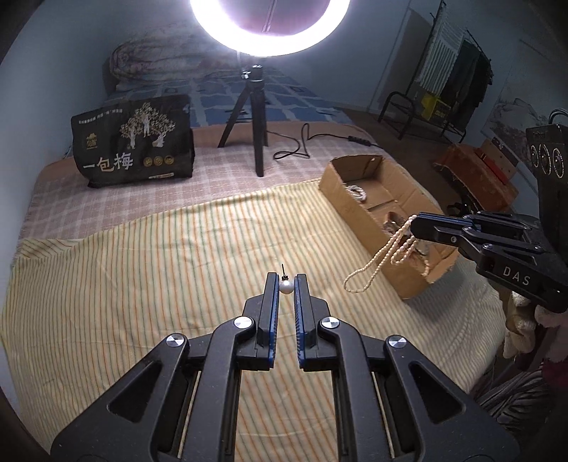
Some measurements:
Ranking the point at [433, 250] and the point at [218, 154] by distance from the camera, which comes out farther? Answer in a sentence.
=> The point at [218, 154] is deeper.
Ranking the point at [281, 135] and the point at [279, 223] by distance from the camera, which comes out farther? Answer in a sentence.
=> The point at [281, 135] is deeper.
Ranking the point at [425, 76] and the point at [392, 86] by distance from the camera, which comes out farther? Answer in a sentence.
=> The point at [392, 86] is deeper.
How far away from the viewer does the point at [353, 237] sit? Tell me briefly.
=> Close to 13.5 inches.
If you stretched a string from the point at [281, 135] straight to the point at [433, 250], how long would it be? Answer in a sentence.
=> My estimate is 17.2 inches.
